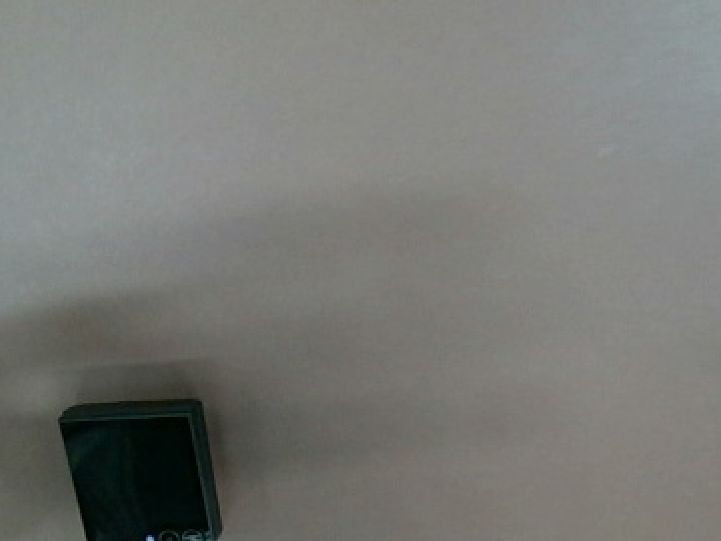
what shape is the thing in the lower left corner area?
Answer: it looks like a flat rectangular box.
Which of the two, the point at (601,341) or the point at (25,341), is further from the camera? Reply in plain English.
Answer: Measured from the camera, the farther of the point at (601,341) and the point at (25,341) is the point at (25,341).
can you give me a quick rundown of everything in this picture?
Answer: it's a mostly empty, plain grey-beige surface with soft shadows across it. near the bottom left there's a black boxy thing with a glossy dark face, partly cut off by the bottom edge, with a few small light marks low on its face.
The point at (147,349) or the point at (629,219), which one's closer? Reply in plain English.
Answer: Measured from the camera, the closer of the point at (629,219) and the point at (147,349) is the point at (629,219).
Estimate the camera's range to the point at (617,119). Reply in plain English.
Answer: The depth of the point at (617,119) is 352mm.
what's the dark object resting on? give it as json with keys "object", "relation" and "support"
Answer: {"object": "dark object", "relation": "on", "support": "plain greyish surface"}
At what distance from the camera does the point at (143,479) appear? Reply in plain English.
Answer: From where the picture was taken, the point at (143,479) is about 410mm away.
